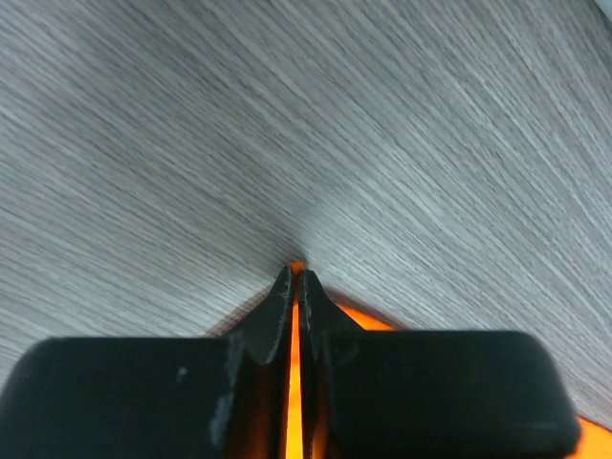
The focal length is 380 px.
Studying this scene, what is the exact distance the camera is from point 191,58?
0.374ft

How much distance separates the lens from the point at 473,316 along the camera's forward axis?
186 mm

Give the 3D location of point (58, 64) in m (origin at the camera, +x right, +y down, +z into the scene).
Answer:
(-0.072, -0.049, 0.108)

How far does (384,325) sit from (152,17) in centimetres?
15.0

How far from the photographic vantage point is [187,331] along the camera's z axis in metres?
0.156

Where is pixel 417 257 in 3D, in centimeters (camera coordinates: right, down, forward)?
(4.8, 1.1, 16.3)

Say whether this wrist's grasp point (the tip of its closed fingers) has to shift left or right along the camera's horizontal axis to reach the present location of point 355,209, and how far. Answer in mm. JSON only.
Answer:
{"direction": "right", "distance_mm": 22}

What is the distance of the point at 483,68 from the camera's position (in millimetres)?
133

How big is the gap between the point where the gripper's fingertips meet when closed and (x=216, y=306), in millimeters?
36

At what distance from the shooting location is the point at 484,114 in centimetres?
14.1

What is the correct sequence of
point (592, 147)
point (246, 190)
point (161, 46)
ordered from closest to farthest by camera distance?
point (161, 46), point (246, 190), point (592, 147)

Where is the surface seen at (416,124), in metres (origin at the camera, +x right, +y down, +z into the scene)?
(0.040, -0.039, 0.137)

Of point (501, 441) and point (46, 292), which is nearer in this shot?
point (501, 441)

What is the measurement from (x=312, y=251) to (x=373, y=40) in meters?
0.079

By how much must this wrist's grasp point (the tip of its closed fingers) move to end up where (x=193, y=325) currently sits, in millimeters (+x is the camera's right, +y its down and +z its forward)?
(-43, 21, 6)

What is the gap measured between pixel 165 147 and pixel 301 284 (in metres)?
0.065

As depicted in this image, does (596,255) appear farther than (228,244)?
Yes

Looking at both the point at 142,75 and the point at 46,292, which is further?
the point at 46,292

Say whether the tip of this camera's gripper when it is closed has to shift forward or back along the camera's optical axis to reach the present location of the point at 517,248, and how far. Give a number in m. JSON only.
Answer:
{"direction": "forward", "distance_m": 0.023}

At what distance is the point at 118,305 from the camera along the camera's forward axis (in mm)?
144

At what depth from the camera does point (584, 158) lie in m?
0.159

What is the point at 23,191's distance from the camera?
0.394ft

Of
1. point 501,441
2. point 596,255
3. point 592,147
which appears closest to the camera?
point 501,441

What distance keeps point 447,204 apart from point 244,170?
84mm

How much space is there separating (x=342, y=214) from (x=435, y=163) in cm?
4.1

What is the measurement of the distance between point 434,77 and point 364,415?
12.8cm

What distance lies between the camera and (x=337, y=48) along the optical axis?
4.76 inches
